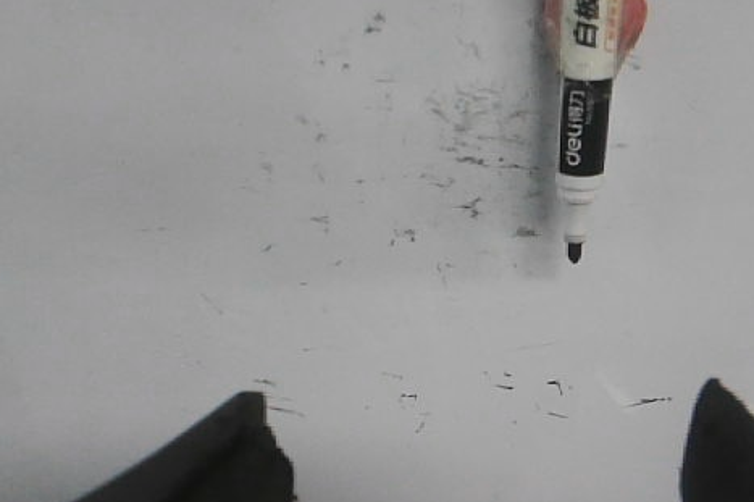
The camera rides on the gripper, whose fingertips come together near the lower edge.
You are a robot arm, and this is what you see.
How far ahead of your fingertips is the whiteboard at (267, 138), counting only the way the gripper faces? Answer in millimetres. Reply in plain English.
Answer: The fingertips would draw level with the whiteboard at (267, 138) after a forward move of 155 millimeters.
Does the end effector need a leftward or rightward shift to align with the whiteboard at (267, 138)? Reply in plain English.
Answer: To reach the whiteboard at (267, 138), the hand has to go left.
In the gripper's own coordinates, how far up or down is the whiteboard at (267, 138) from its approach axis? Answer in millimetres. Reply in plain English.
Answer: Viewed through the wrist-mounted camera, the whiteboard at (267, 138) is displaced vertically from the gripper's boresight by 24 millimeters up.
